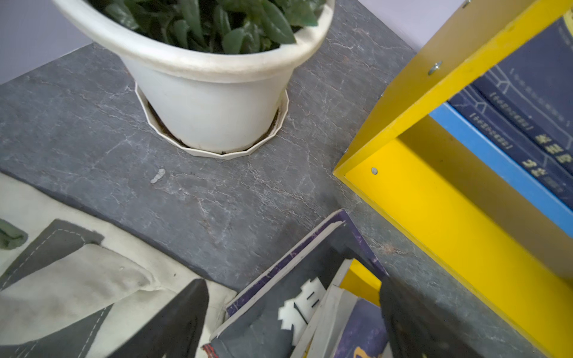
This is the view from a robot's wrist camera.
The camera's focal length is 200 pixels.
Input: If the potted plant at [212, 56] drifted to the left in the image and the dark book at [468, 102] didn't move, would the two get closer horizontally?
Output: No.
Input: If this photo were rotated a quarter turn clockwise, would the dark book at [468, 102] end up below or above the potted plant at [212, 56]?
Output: Below.
